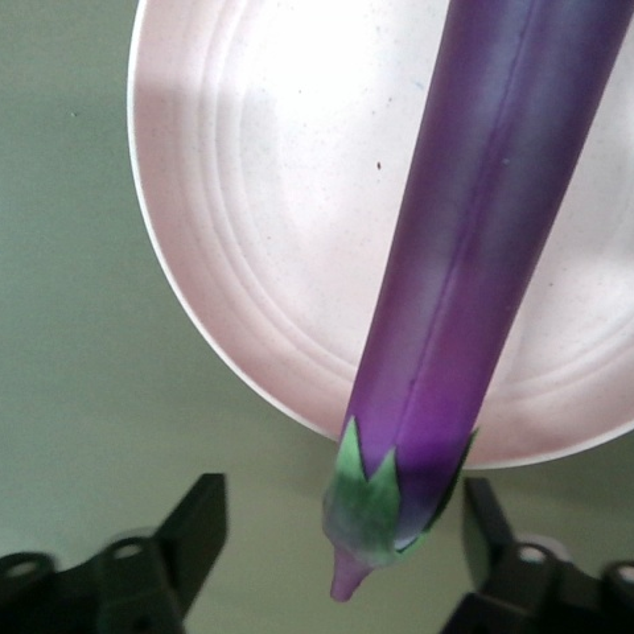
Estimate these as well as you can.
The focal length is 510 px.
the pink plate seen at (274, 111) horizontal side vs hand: left
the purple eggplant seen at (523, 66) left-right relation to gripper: right
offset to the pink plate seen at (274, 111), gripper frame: left: 0.024m / up: 0.132m / forward: 0.019m
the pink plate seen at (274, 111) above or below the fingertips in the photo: above
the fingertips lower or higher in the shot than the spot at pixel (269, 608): higher
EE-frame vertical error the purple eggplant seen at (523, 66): up: 0.119m
